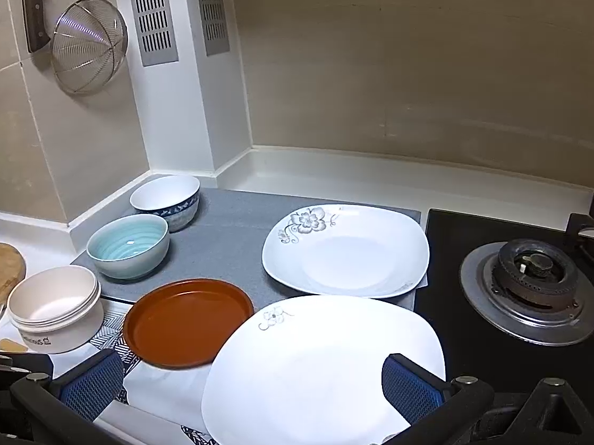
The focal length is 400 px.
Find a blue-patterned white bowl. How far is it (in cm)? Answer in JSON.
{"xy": [169, 191], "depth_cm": 66.3}
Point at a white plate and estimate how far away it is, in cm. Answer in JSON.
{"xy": [325, 248], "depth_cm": 53.6}
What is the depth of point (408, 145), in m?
0.64
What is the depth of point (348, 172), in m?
0.70
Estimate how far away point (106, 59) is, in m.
0.54
